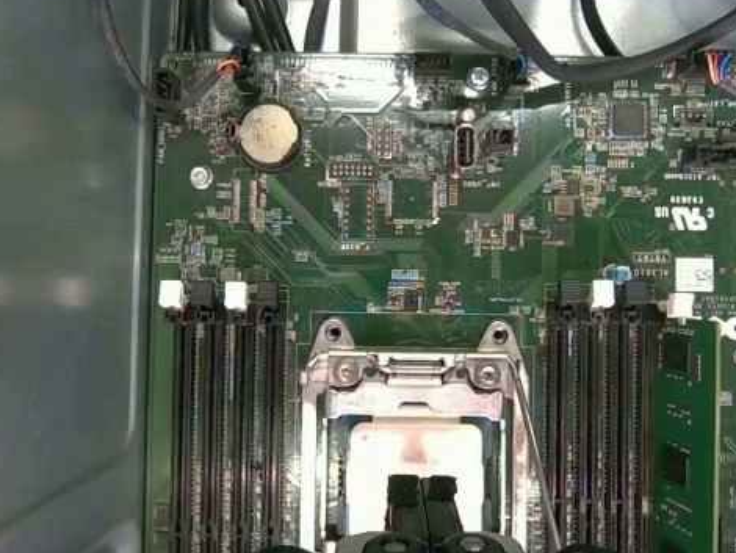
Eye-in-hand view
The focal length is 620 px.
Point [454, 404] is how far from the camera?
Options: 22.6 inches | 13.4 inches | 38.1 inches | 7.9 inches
7.9 inches
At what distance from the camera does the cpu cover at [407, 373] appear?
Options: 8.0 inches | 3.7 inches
8.0 inches
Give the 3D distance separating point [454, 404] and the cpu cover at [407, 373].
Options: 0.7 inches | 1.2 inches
0.7 inches
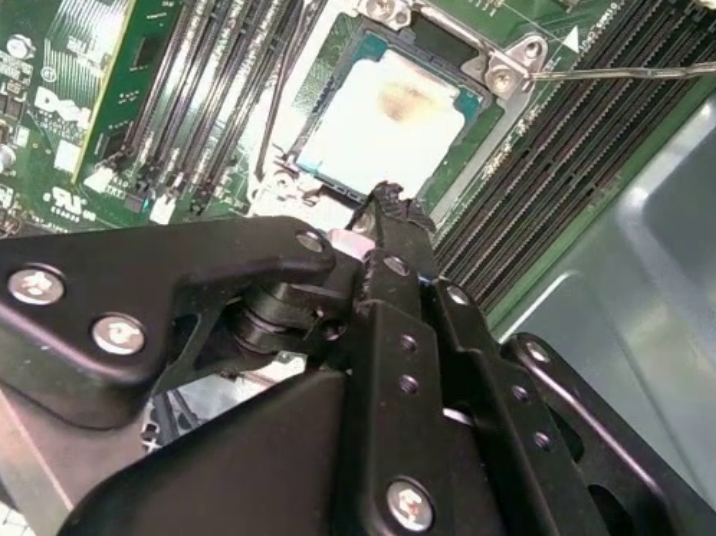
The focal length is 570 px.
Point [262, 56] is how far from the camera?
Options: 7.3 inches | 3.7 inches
7.3 inches
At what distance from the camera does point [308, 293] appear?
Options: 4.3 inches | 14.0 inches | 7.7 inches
4.3 inches
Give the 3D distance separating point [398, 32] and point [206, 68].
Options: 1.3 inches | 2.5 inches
2.5 inches
